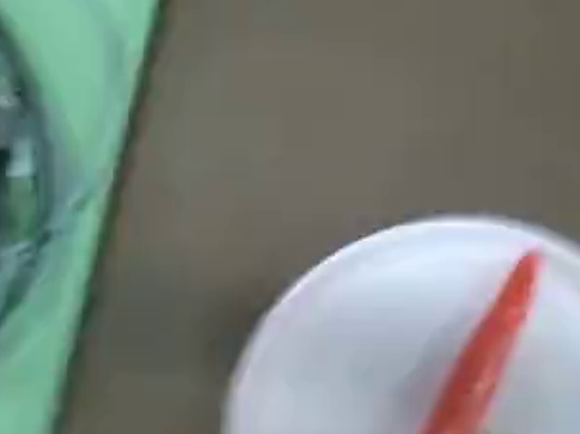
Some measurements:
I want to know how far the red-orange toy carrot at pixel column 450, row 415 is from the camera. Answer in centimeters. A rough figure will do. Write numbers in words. twenty-nine centimetres
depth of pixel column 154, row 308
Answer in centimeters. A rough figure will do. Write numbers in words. thirty-two centimetres
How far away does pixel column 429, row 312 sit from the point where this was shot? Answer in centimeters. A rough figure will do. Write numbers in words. thirty centimetres
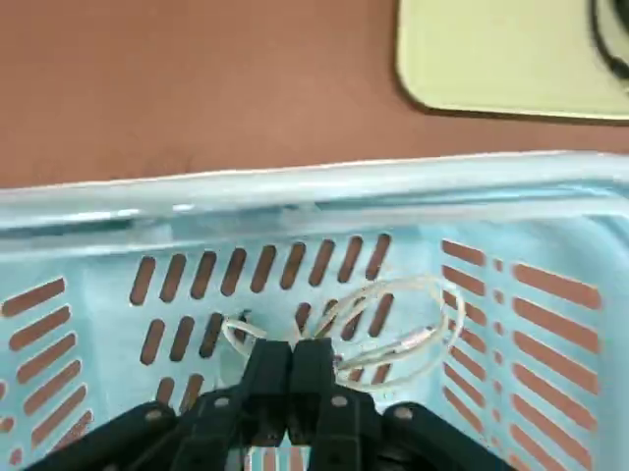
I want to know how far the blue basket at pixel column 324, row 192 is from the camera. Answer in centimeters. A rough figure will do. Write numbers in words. ten centimetres
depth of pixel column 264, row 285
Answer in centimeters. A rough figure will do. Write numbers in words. twenty-nine centimetres
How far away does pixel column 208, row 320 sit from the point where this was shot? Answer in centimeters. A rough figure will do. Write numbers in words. twenty-nine centimetres
